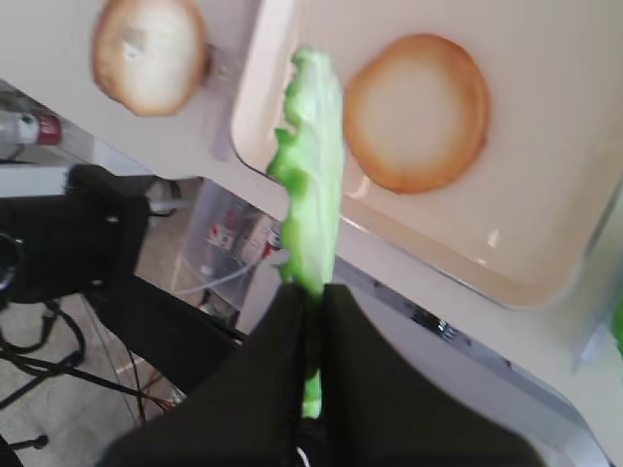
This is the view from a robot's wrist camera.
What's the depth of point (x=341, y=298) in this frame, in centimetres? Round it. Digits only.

11

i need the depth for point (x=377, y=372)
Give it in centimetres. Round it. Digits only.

8

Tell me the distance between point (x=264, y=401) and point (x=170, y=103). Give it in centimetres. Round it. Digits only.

35

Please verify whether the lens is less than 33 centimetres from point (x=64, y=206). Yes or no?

no

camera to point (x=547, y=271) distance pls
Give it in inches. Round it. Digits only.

11

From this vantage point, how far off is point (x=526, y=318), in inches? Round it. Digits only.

12

